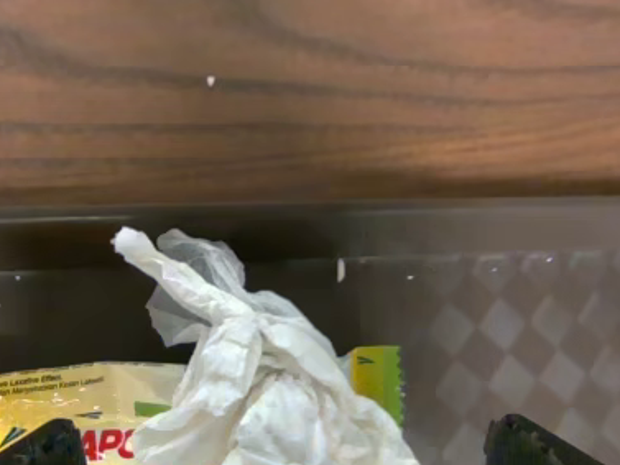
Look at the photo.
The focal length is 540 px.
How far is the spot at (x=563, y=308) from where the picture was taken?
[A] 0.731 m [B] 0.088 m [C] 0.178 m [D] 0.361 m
[C] 0.178 m
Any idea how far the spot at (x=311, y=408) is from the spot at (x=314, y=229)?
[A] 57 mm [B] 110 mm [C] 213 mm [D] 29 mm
[A] 57 mm
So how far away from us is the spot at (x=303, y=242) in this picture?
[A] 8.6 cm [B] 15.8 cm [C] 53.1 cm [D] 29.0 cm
[B] 15.8 cm
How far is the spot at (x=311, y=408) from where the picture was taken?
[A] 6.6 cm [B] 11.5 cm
[B] 11.5 cm
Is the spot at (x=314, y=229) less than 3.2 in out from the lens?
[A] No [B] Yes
[A] No
